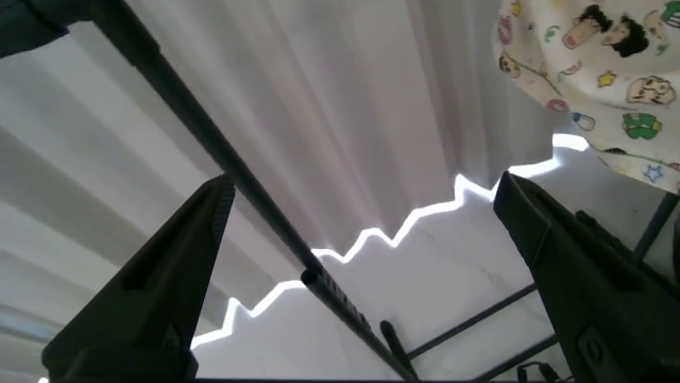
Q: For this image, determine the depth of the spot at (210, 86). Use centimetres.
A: 65.2 centimetres
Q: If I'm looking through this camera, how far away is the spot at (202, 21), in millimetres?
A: 569 millimetres
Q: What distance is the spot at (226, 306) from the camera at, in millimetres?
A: 1188 millimetres
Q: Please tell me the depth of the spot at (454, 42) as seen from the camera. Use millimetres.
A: 779 millimetres
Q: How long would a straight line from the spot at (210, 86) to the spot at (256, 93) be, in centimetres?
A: 8.7 centimetres
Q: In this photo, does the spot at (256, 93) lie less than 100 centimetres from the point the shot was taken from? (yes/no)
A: yes
